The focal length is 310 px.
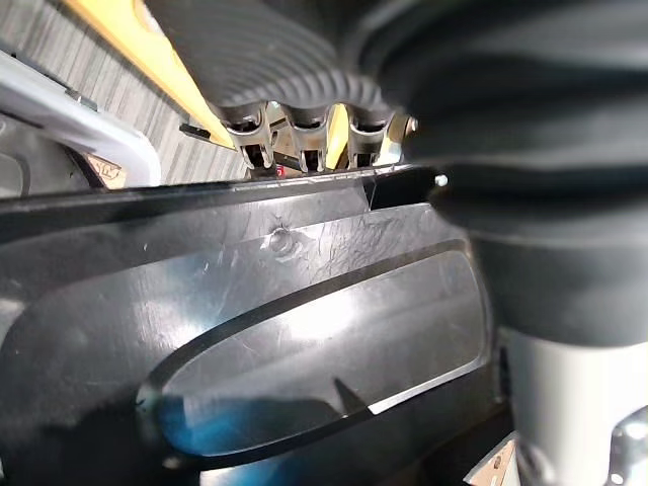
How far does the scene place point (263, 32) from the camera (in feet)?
0.215

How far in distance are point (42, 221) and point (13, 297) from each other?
26 millimetres

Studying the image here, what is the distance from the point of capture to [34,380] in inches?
4.07

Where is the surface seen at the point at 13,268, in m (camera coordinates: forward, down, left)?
(0.083, 0.004, 0.089)

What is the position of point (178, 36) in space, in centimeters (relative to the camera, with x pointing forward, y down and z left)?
(6.5, -4.6, 3.3)

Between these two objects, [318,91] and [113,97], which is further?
[113,97]

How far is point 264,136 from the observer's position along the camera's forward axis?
14.5cm

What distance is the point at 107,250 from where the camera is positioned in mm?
94

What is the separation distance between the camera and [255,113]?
12.5 cm

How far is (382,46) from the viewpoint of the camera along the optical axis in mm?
54

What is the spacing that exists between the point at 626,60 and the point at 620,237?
0.077 ft

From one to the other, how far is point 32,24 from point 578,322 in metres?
0.955

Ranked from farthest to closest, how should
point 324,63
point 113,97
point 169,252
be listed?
point 113,97, point 169,252, point 324,63

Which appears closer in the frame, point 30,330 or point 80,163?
point 30,330

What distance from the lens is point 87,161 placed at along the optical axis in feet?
1.114

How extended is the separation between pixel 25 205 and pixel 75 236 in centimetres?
1.5

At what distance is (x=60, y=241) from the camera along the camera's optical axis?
8.7 centimetres

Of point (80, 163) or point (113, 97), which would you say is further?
point (113, 97)

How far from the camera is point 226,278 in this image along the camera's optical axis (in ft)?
0.452

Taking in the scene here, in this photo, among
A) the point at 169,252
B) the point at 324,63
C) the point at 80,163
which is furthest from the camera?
the point at 80,163

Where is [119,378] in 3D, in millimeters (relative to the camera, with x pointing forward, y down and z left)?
(114, 47, 80)

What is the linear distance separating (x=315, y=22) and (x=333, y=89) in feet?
0.069

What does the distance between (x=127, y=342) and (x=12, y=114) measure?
30.5 centimetres
